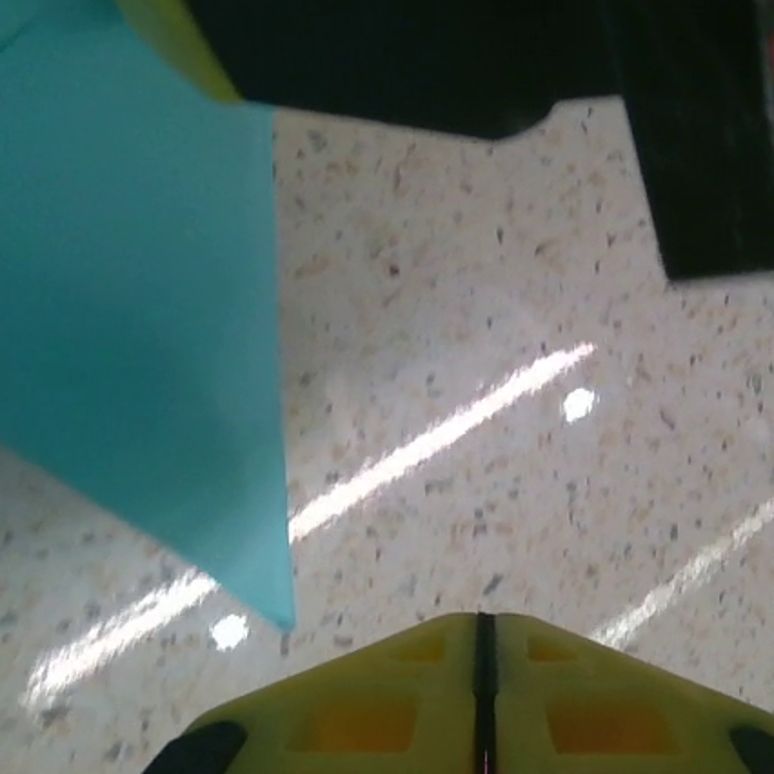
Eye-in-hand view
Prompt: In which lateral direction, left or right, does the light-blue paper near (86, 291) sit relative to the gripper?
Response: For the light-blue paper near (86, 291), it's left.

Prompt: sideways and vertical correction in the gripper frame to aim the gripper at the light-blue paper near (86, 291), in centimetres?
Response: It's 6.4 cm to the left and 3.6 cm up.

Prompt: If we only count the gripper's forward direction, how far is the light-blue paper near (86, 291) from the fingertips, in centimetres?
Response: 3.8 cm ahead.

